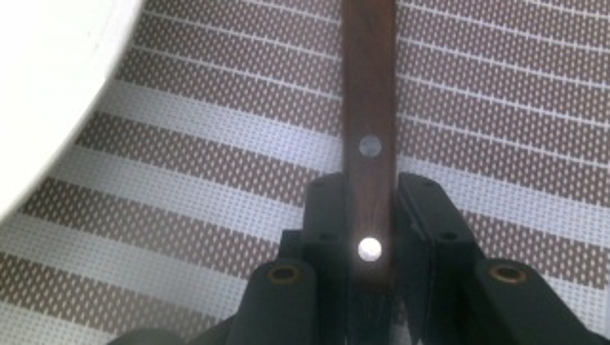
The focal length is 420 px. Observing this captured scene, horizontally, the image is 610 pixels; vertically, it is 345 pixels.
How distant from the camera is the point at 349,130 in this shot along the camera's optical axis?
0.088m

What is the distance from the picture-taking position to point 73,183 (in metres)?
0.119

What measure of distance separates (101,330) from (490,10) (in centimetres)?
14.5

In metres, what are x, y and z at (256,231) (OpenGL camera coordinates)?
(-0.013, -0.016, -0.112)

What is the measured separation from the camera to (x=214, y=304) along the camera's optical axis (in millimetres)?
107

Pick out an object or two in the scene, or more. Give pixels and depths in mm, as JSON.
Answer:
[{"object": "dark wooden handle", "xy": [370, 145], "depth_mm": 87}, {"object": "white plate", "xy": [16, 77], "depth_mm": 108}, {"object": "striped placemat", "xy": [500, 77], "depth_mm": 121}]

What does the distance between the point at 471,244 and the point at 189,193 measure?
77 millimetres

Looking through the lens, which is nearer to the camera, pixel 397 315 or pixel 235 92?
pixel 397 315

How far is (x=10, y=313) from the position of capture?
11.0cm

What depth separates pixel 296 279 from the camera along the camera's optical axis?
0.066m

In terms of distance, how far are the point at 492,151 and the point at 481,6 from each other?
49 mm

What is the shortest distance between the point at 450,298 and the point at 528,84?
0.266ft

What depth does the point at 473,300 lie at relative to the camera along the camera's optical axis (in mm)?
63

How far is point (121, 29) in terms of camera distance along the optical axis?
9.0 centimetres

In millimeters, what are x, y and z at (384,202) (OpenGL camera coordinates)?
(17, -6, -86)

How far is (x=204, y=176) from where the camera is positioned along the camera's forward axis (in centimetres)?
11.8

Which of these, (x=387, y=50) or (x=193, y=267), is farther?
(x=193, y=267)

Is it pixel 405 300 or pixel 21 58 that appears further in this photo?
pixel 21 58
